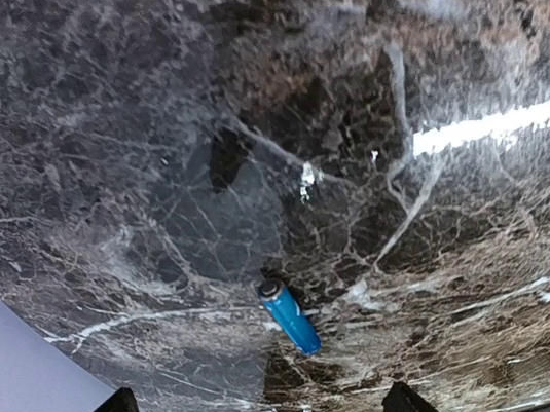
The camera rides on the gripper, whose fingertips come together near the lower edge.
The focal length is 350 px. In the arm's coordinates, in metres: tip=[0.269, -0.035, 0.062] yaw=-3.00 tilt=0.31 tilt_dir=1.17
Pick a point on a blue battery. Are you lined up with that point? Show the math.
Blue battery: at (276, 296)
Going straight down, the gripper lands at: (279, 304)
Error right in the picture ≈ -0.001 m
Error up in the picture ≈ 0.004 m
Picture right, in the arm's axes = (cos(yaw), sin(yaw)) = (cos(-3.00), sin(-3.00)) = (-0.990, -0.141)
Picture up, in the arm's axes = (-sin(yaw), cos(yaw)) = (0.141, -0.990)
Move = error right × picture right + error up × picture up = -0.001 × (-0.990, -0.141) + 0.004 × (0.141, -0.990) = (0.002, -0.004) m
New position = tip + move = (0.269, -0.035) + (0.002, -0.004) = (0.271, -0.039) m
Length of the move = √(0.002² + (-0.004)²) = 0.004 m
Lined up (within 0.02 m)? 0.004 < 0.02, so yes
